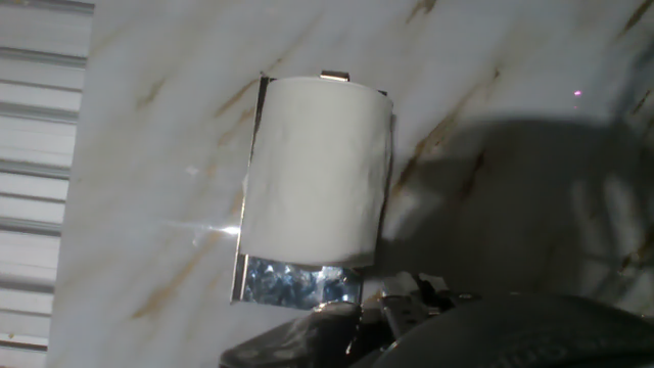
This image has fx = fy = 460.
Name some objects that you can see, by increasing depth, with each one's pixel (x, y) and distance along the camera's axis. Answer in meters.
- white paper roll: [319, 168]; 0.262 m
- silver metal holder: [257, 280]; 0.365 m

